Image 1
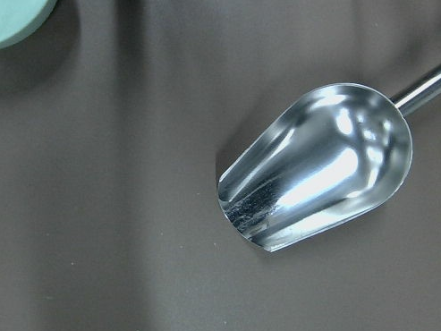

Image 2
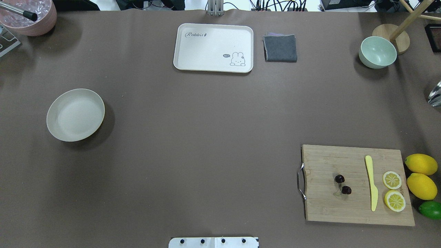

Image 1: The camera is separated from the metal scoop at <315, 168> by 12.7 inches.
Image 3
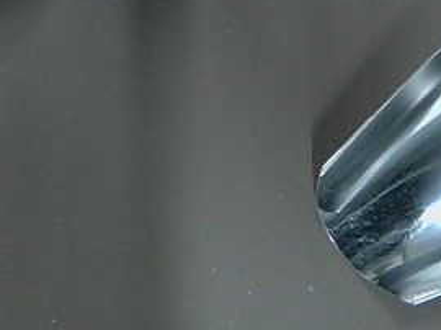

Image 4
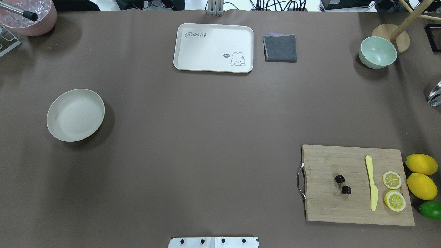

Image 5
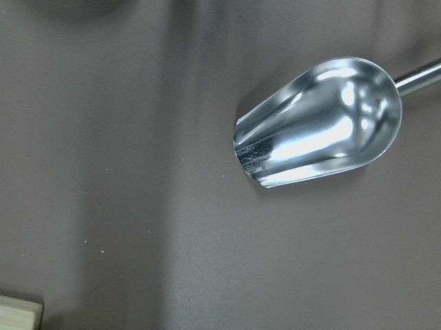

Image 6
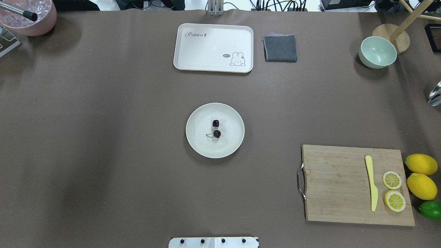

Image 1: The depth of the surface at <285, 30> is 13.4 inches.
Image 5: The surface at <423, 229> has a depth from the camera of 12.7 inches.
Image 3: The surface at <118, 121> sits 13.4 inches from the camera.
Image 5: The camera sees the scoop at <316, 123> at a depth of 11.6 inches.
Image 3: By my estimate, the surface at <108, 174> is 13.4 inches from the camera.
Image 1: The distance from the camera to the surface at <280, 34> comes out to 13.4 inches.
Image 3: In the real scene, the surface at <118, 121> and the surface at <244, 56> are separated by 2.5 inches, point to point.
